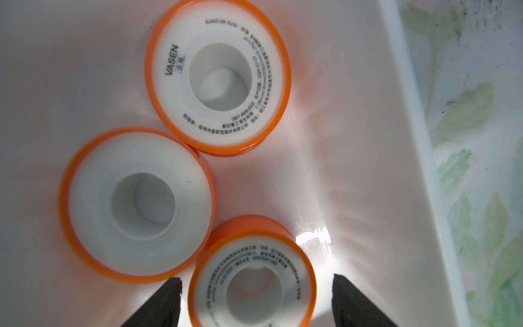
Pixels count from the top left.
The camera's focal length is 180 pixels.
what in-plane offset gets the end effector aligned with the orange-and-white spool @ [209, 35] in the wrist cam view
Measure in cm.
Left by 2.2 centimetres, up by 10.4 centimetres.
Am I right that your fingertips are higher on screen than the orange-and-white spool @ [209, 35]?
No.
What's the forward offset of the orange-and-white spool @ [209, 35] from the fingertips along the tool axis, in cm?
Approx. 4.3 centimetres.
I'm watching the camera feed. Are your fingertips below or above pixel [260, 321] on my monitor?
Above.
